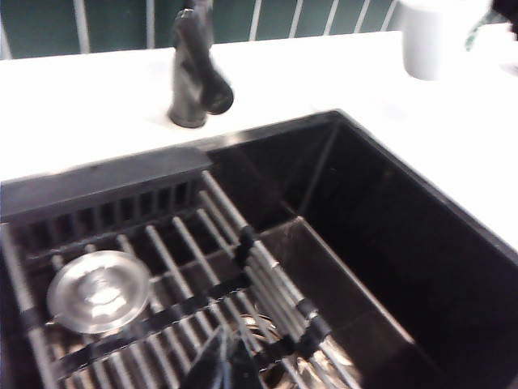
How do I reposition the tool tip sideways and up or down so it's aimed at the faucet?
[a] left 6.5 cm, up 0.3 cm
[b] right 6.5 cm, up 0.3 cm
[a]
Sideways and up-down adjustment to point the claw at the mug?
[a] left 17.7 cm, up 3.7 cm
[b] right 17.7 cm, up 3.7 cm
[c] left 17.7 cm, down 3.7 cm
[d] right 17.7 cm, down 3.7 cm
[b]
Looking at this frame, how far are the fingertips from the round metal drain cover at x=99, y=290?
[a] 52.5 cm
[b] 98.7 cm
[c] 28.0 cm
[d] 185.4 cm
[c]
Along the gripper's pointing direction, would the faucet lie beyond a 62 cm advance?
[a] No
[b] Yes
[a]
right shift needed to reach the slatted rack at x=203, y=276?
[a] Yes
[b] No
[b]
